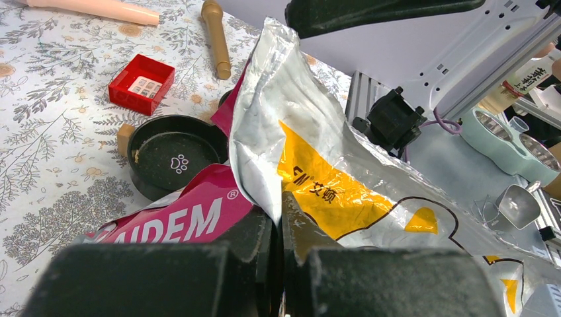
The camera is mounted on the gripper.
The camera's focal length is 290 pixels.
the surface at x=293, y=133 range from camera ... 0.14 m.
dist the surface at x=142, y=219 to the surface at x=258, y=80 ... 0.13 m.
the surface at x=437, y=69 camera depth ... 0.43 m.
the surface at x=142, y=219 depth ... 0.19 m.
